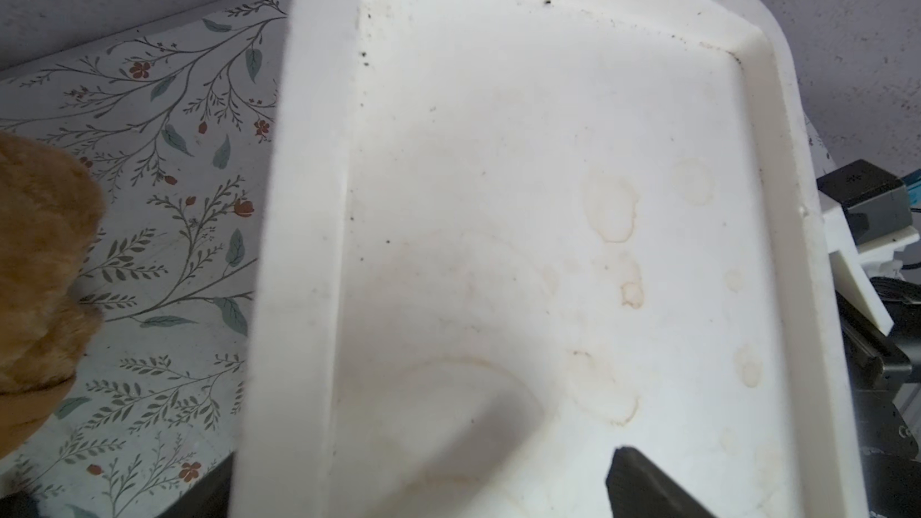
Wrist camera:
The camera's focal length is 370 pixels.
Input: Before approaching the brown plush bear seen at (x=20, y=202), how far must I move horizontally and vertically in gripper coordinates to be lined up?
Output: left by 22.2 centimetres, up by 2.4 centimetres
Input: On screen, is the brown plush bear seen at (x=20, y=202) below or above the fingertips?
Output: above
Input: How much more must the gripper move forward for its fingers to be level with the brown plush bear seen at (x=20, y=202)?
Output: 12.2 centimetres
